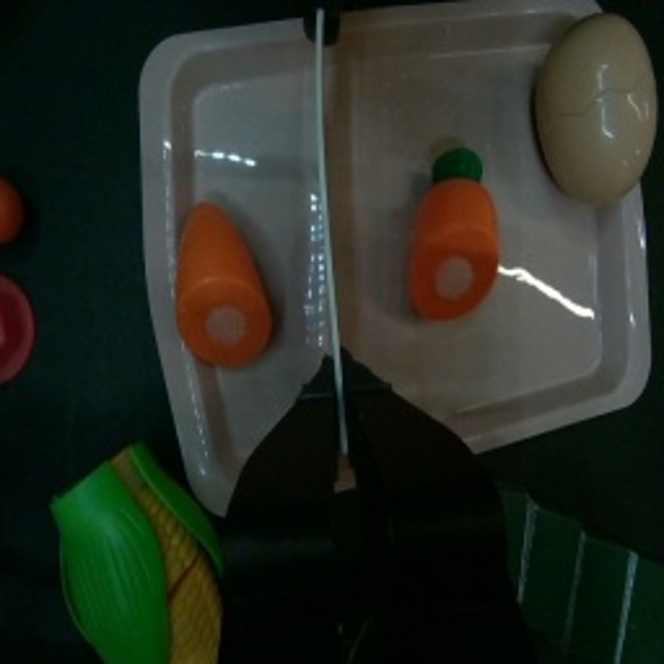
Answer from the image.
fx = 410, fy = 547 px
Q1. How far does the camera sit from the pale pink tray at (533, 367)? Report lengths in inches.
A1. 7.7 in

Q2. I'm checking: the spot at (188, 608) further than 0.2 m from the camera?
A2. nope

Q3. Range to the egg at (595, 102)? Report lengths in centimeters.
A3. 16.3 cm

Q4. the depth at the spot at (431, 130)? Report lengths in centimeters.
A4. 18.4 cm

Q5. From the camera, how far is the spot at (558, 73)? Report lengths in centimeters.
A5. 16.9 cm

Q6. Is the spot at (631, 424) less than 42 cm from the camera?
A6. yep

